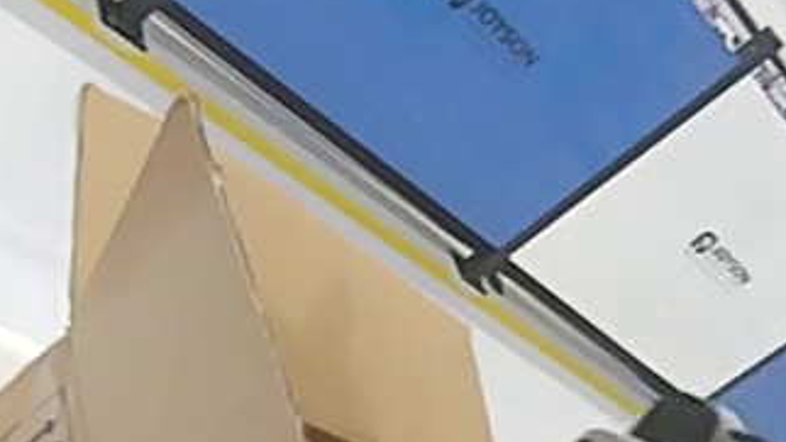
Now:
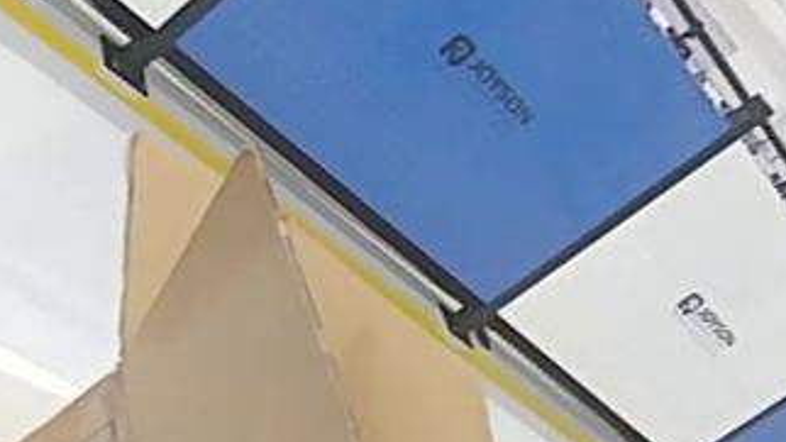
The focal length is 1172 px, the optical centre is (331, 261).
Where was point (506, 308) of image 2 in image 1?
[517, 253]
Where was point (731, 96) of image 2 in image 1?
[741, 30]
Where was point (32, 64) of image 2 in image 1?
[28, 24]
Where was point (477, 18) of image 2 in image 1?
out of view
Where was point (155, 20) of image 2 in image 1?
out of view
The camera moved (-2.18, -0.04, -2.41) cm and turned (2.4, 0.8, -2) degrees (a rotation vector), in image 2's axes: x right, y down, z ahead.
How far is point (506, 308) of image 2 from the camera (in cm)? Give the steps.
Same point in image 1: (517, 253)
Lens distortion: small
Corrected for the turn = (517, 253) rotated by (-2.4, -0.8, 2) degrees = (500, 308)
Shift in x = 500 - 506 = -6 px, too small to triangulate
Depth ≈ 383.1 cm
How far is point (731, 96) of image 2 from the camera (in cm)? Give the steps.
Same point in image 1: (741, 30)
Lens distortion: small
Corrected for the turn = (741, 30) rotated by (-2.4, -0.8, 2) degrees = (727, 96)
Shift in x = 727 - 731 = -4 px, too small to triangulate
Depth ≈ 345.4 cm
